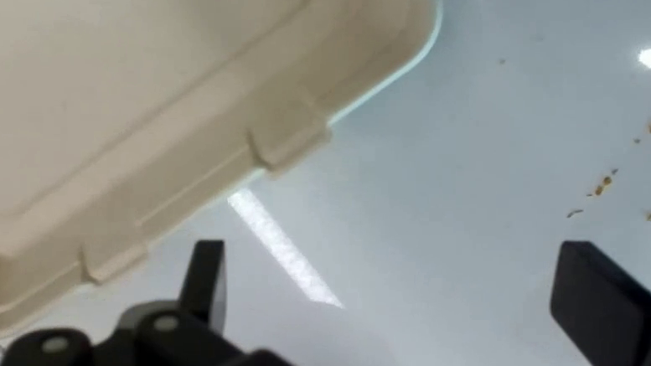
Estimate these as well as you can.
Input: Of the spot at pixel (271, 182) and the spot at pixel (111, 363), is the latter farther from the camera?
Output: no
Input: between the spot at pixel (287, 268) and the spot at pixel (235, 158) which is further from camera
Output: The spot at pixel (287, 268) is the more distant one.
Input: Which is nearer to the camera, would you say: the spot at pixel (467, 25) or the spot at pixel (640, 241)?
Output: Looks like the spot at pixel (467, 25).
Input: If I'm looking through this camera, how far away is the spot at pixel (499, 10)? Roughly is fine.
Output: Maybe 256 mm.
